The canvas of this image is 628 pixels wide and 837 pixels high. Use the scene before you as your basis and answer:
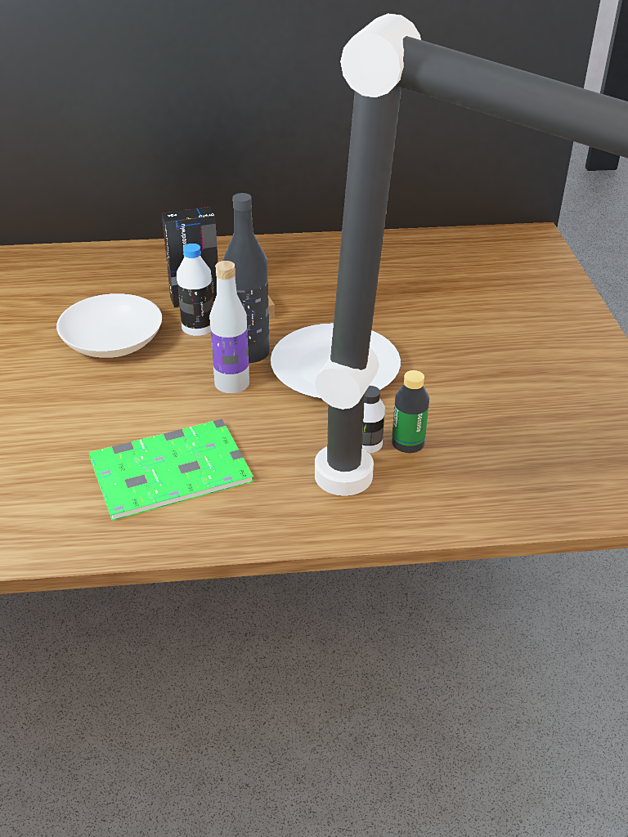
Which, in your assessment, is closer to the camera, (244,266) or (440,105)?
(244,266)

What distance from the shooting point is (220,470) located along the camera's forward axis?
1.43 meters

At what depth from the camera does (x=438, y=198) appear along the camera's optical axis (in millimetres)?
2026

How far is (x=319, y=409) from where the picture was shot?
1569mm

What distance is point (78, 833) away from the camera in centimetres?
176.4

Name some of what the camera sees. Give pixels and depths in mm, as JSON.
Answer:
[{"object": "bottle", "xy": [229, 333], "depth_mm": 1524}]

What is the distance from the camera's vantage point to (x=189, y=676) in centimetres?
203.6

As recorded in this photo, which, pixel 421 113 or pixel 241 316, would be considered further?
pixel 421 113

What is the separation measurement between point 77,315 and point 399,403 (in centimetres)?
66.0

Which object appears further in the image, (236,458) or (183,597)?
(183,597)

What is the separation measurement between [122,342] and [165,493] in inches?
16.56

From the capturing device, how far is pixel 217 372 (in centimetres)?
158.5

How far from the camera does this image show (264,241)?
2013 mm

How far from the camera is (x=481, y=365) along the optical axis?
1.67 metres

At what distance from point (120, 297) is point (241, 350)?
337mm

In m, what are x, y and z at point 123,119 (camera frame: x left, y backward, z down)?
(0.375, -1.847, -0.588)

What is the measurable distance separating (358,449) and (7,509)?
523 millimetres

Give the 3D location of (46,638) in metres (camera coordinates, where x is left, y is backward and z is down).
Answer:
(0.601, -2.110, 0.495)
